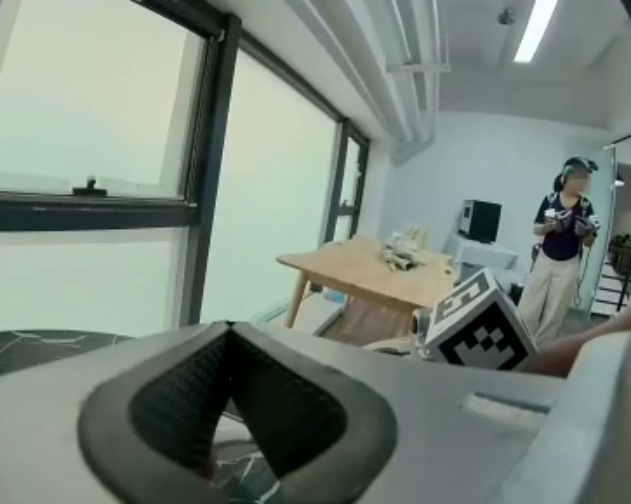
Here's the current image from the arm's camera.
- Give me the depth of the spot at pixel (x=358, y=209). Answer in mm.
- Estimated at 3249 mm.
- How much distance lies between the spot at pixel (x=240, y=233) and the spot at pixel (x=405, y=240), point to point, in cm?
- About 97.9 cm apart.
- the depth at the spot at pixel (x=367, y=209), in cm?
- Around 323.0 cm.
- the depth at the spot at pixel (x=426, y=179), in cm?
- Close to 354.9 cm.
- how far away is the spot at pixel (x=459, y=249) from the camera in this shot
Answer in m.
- 3.253 m from the camera.
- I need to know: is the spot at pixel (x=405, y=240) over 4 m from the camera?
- Nope
